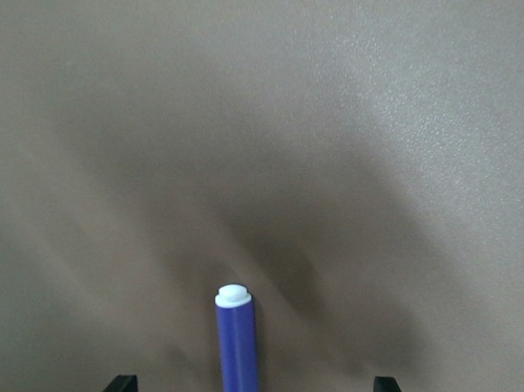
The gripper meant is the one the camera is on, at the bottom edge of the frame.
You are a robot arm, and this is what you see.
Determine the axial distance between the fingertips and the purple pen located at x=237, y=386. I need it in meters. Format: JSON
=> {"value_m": 0.015}
